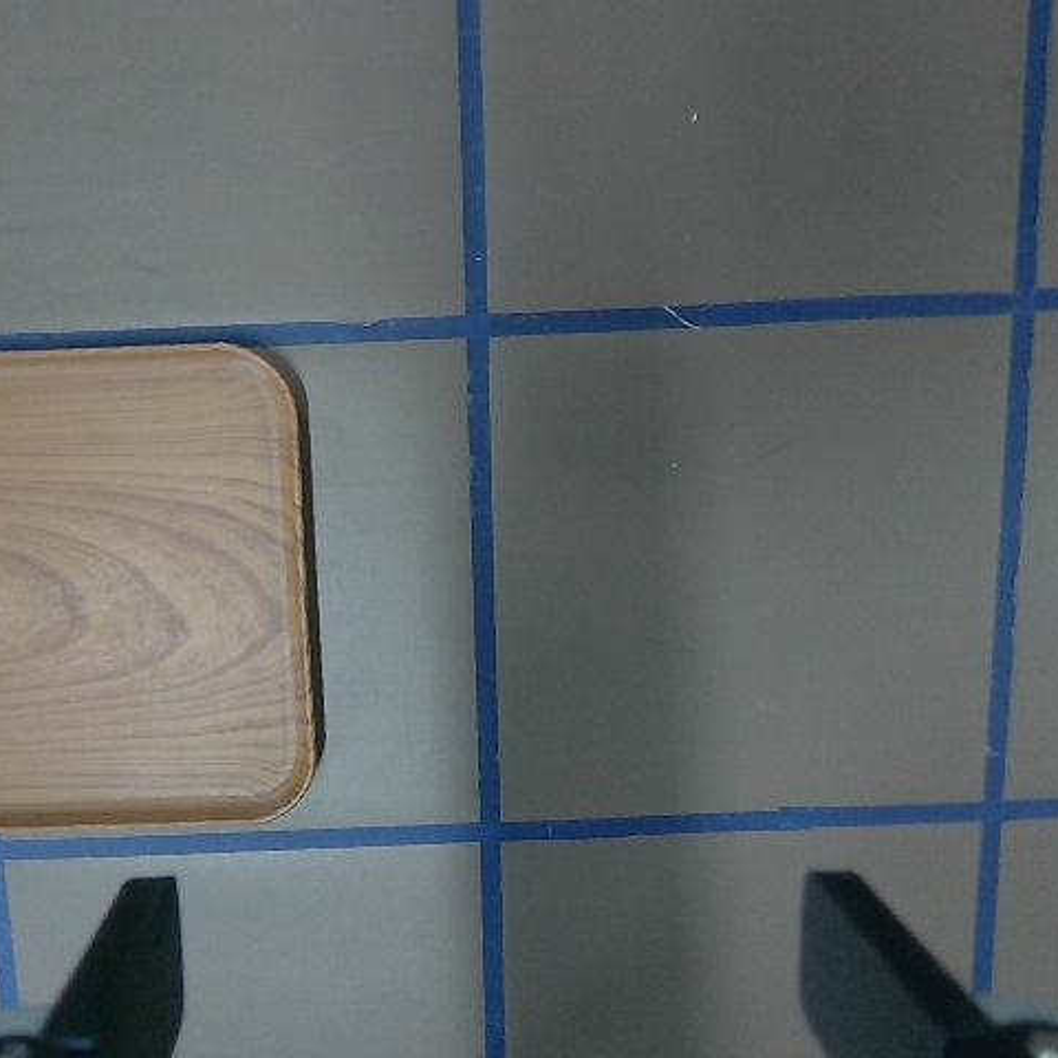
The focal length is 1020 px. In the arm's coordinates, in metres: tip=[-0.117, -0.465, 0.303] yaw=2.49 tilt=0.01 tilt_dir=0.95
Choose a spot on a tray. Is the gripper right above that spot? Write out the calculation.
Tray: at (5, 585)
Where the gripper would land: (436, 574)
Offset right in the image ≈ -0.201 m
Offset up in the image ≈ -0.001 m
Image right, in the arm's axes = (cos(yaw), sin(yaw)) = (cos(2.49), sin(2.49)) = (-0.795, 0.606)
Image up, in the arm's axes = (-sin(yaw), cos(yaw)) = (-0.606, -0.795)
Move = offset right · image right + offset up · image up = -0.201 · (-0.795, 0.606) + (-0.001) · (-0.606, -0.795) = (0.160, -0.121) m
Goal = tip + move = (-0.117, -0.465) + (0.160, -0.121) = (0.043, -0.586) m
Distance to move = √(0.160² + (-0.121)²) = 0.201 m
Lined up (within 0.02 m)? 0.201 ≥ 0.02, so no
